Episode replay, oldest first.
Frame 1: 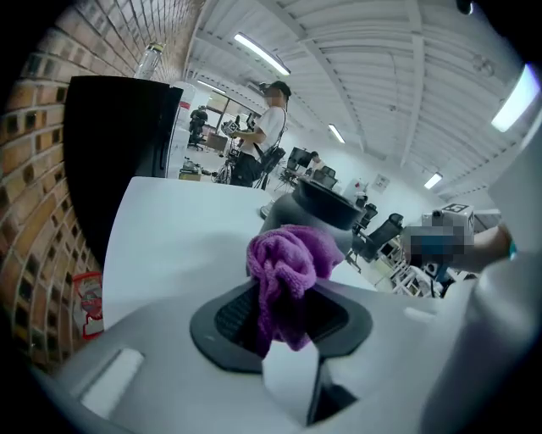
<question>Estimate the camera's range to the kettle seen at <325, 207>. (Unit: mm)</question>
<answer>Maybe 140 mm.</answer>
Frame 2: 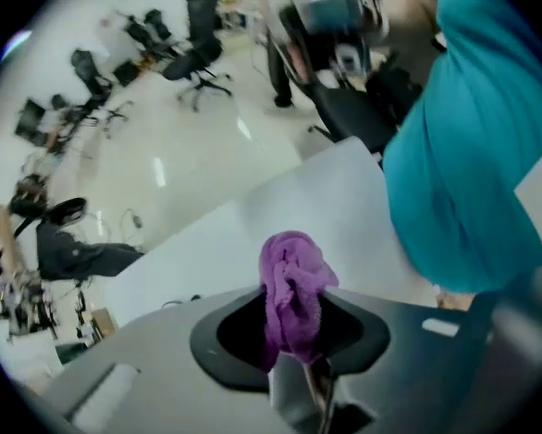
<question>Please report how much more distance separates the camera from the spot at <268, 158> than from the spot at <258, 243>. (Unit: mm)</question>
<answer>The spot at <268, 158> is 911 mm farther back.</answer>
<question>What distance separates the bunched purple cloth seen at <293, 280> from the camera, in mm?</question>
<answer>The bunched purple cloth seen at <293, 280> sits about 96 mm away.</answer>
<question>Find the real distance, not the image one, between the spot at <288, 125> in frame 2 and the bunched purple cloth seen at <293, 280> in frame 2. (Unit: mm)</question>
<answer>About 1482 mm, straight-line.</answer>
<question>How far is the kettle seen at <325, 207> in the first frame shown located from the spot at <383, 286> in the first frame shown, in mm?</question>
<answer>Estimated: 2900 mm.</answer>
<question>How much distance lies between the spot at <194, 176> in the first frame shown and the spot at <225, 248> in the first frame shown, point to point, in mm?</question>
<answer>I'd say 1982 mm.</answer>
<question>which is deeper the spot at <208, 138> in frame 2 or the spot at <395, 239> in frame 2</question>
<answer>The spot at <208, 138> in frame 2 is further away.</answer>
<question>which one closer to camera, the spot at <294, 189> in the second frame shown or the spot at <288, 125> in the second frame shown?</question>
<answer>Closer: the spot at <294, 189> in the second frame shown</answer>
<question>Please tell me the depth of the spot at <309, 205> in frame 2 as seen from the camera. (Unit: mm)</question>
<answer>About 254 mm.</answer>
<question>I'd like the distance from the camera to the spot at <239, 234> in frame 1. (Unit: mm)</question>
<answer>Around 323 mm.</answer>
